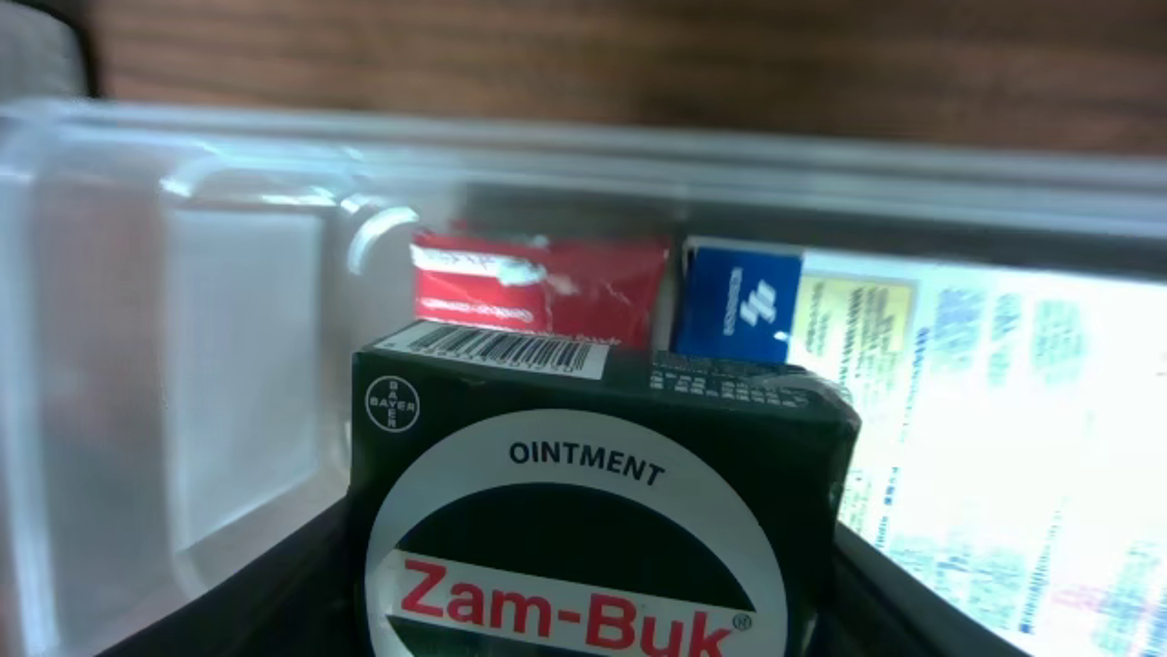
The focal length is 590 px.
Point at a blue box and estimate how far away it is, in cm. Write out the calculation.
Location: (739, 280)
Endpoints: (684, 298), (793, 308)
Span in pixels = sqrt((793 - 684)**2 + (308 - 298)**2) = 109 px
Actual span ~ 2.8 cm
Distance from the camera = focal length * actual span / span in pixels = 590 * 2.8 / 109 = 15.2 cm
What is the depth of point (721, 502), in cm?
7.1
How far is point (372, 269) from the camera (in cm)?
20.7
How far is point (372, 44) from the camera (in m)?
0.195
